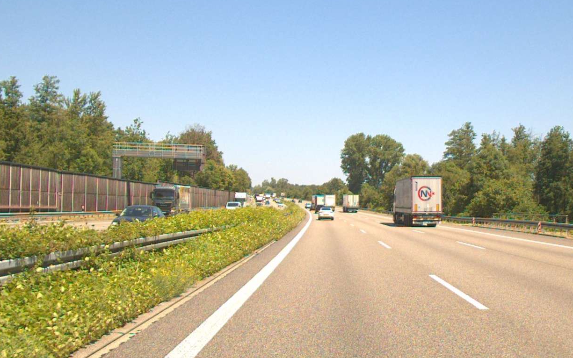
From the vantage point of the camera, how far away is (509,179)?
77892 millimetres

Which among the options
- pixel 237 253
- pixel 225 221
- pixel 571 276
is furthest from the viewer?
pixel 225 221

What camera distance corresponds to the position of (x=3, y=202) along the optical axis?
57.5 m

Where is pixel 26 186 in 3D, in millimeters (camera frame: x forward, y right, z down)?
(61737, -20432, 586)

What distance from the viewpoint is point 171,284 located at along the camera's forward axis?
42.2 feet

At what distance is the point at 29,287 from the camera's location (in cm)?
998

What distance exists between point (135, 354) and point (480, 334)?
4.04 meters

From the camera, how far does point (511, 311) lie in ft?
36.1

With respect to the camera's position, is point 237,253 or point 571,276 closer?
point 571,276

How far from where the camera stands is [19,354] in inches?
270

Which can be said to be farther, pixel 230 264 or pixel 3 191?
pixel 3 191

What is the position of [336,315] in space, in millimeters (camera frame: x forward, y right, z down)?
(10681, 712, 1853)

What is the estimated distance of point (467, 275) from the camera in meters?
17.1

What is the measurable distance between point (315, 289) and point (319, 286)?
50 cm

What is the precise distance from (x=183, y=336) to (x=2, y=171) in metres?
52.0

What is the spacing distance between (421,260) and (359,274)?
5134 millimetres

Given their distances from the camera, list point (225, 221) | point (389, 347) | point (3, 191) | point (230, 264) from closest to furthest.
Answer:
1. point (389, 347)
2. point (230, 264)
3. point (225, 221)
4. point (3, 191)

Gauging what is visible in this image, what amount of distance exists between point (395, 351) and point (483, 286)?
7.17 metres

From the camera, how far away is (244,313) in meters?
11.0

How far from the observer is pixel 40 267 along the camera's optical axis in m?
10.6

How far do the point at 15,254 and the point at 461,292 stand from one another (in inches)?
299

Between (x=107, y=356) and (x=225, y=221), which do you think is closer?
(x=107, y=356)

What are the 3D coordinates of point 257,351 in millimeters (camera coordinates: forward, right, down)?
(7974, -305, 1738)
